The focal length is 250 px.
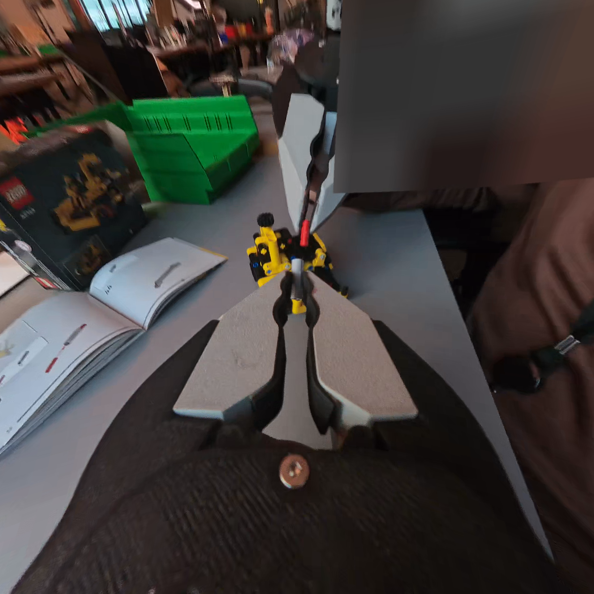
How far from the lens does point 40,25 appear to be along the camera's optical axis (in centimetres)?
383.1

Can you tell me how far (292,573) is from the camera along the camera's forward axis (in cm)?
3.8

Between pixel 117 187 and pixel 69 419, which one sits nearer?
pixel 69 419

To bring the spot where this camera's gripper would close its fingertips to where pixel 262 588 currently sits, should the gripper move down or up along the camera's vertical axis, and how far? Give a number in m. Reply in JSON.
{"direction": "down", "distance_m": 0.058}

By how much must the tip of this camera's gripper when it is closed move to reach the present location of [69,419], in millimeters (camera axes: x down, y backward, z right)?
(105, -30, -166)

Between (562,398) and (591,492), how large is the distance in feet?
0.192

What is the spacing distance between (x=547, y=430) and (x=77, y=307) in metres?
0.417

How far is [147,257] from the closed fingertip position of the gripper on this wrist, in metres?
0.218

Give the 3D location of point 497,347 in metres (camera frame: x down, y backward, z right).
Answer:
(0.050, -0.249, 0.200)

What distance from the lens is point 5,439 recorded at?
0.169 m

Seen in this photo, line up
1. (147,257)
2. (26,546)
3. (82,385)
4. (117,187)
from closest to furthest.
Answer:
(26,546), (82,385), (147,257), (117,187)

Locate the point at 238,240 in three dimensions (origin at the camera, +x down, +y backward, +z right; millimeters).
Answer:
(-72, -320, -75)

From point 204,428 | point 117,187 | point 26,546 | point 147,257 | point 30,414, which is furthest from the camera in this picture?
point 117,187

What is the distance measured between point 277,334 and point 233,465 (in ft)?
0.143

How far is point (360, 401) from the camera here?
0.067 metres

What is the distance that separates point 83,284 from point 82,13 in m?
6.919

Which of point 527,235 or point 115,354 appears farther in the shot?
point 527,235

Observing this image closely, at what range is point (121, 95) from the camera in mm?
2459

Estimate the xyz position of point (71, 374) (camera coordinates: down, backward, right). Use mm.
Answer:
(60, -193, -175)

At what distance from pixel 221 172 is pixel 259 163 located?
0.143 meters

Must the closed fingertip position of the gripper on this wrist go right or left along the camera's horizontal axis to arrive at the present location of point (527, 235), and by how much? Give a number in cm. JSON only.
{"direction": "right", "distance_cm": 22.3}

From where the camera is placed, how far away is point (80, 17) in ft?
13.631

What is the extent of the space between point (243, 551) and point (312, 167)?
0.556ft

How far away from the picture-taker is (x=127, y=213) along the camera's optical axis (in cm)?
32.8

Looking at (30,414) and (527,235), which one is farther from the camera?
(527,235)

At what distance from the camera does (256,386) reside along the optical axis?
7.1 cm

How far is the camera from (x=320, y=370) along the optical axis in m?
0.075
